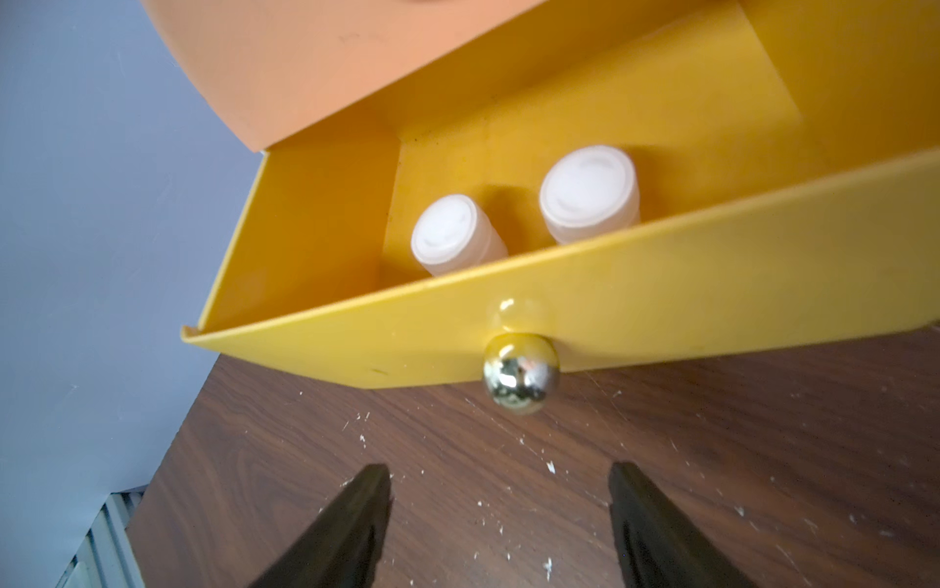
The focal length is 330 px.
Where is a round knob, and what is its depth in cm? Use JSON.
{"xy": [520, 358], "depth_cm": 8.9}
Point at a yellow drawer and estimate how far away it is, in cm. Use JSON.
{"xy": [768, 107], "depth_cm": 12.4}
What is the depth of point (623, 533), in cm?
8.4
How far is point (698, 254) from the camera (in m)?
0.060
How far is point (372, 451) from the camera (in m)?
0.276
